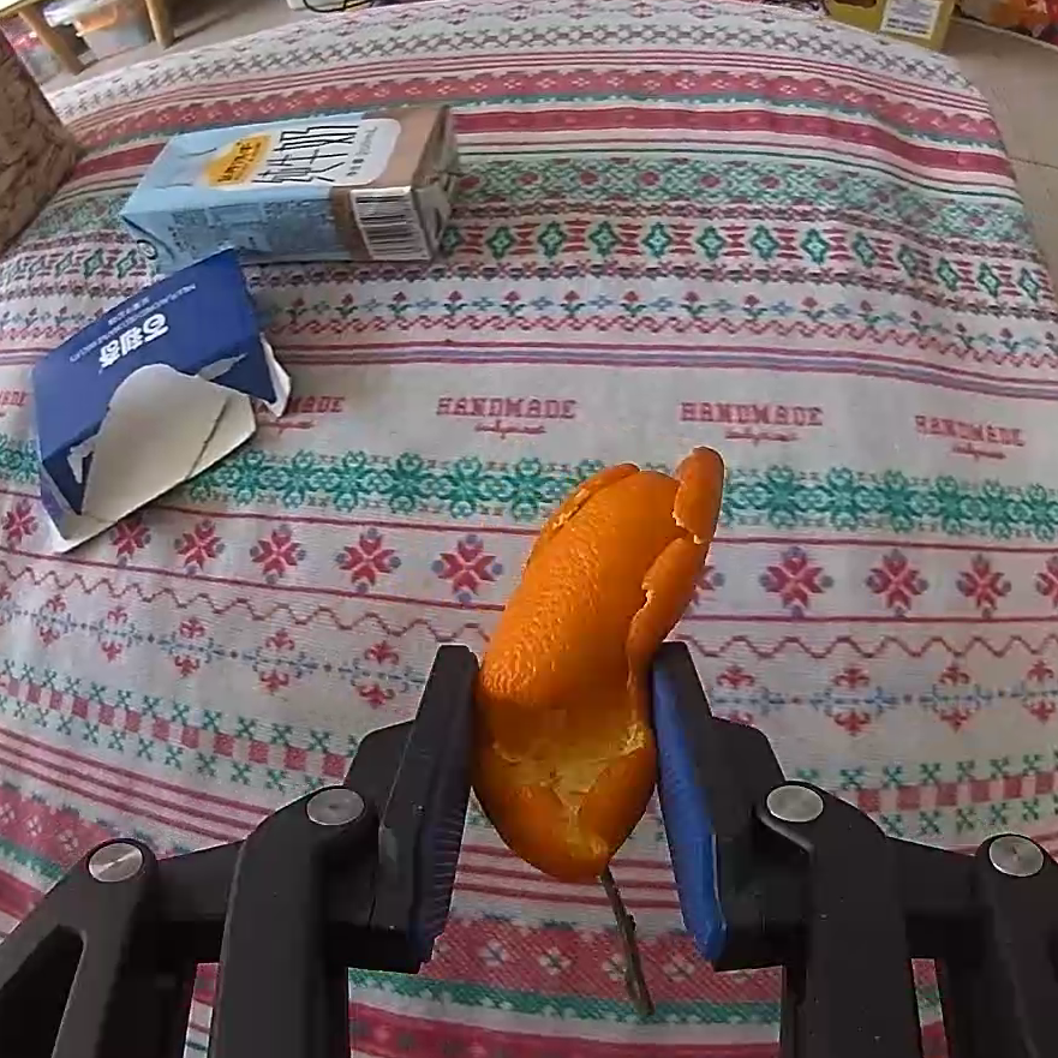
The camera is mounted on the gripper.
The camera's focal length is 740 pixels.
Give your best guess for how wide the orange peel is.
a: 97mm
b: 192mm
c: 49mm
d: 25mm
d
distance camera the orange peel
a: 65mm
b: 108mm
b
